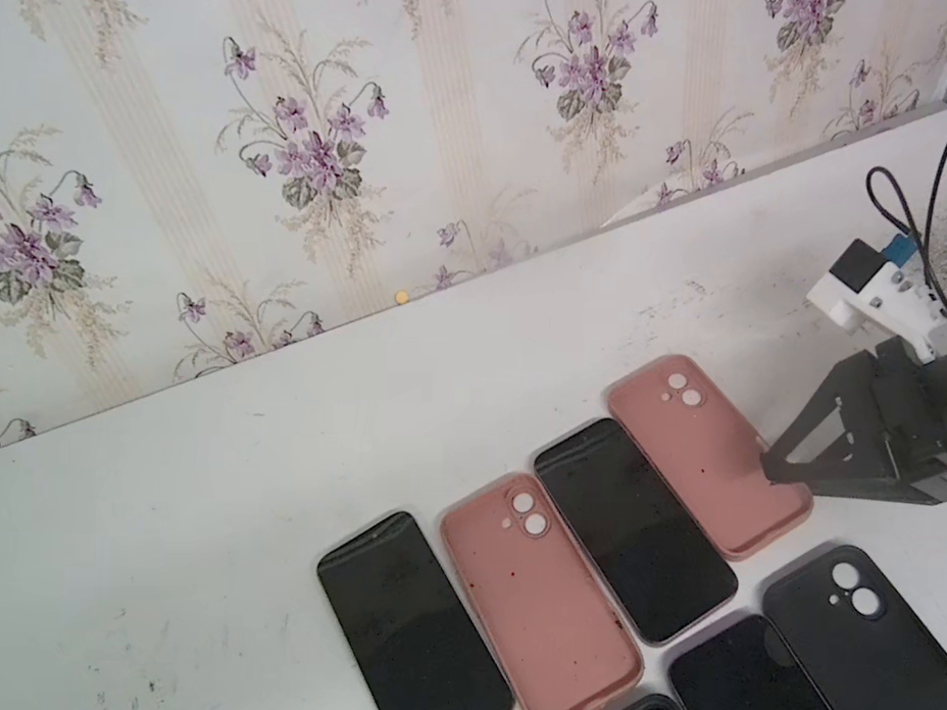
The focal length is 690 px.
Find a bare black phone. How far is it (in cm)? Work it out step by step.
Pixel: (636, 529)
Opposite edges: (575, 434), (696, 619)
Apparent size = √((696 − 575)² + (619 − 434)²) = 221 px
True size ≈ 14.4 cm
Distance from the camera = focal length × true size ÷ apparent size = 690 × 14.4 ÷ 221 = 45.0 cm
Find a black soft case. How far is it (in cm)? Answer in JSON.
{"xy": [898, 675], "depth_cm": 39.1}
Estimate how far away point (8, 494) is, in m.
0.506
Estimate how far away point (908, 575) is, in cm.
42.8
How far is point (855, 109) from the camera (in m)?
0.718
